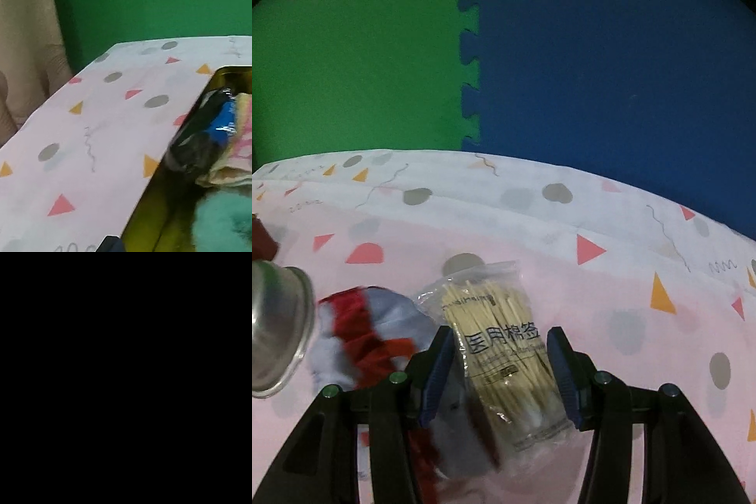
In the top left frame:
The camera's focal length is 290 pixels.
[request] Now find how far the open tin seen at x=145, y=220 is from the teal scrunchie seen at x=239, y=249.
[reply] 2.5 inches
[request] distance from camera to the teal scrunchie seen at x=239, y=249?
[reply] 6.0 inches
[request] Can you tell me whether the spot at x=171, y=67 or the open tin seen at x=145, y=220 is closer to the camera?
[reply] the open tin seen at x=145, y=220
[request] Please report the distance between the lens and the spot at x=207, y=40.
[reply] 19.2 inches
